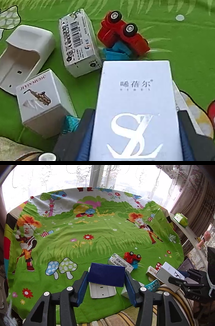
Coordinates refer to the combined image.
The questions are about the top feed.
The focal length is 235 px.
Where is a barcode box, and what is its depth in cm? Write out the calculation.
Location: (78, 46)
Edges: (60, 48), (95, 38)
Span in pixels = √((95 - 60)² + (48 - 38)²) = 36 px
Real span ≈ 3.8 cm
Distance from the camera = focal length · real span / span in pixels = 235 · 3.8 / 36 = 24.8 cm
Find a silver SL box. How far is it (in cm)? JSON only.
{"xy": [134, 125], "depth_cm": 10.7}
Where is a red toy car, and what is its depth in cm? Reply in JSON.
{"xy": [122, 34], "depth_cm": 22.6}
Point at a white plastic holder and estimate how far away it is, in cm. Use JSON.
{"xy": [21, 57], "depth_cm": 25.8}
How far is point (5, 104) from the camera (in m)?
0.23
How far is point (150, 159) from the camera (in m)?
0.09
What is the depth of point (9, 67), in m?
0.26
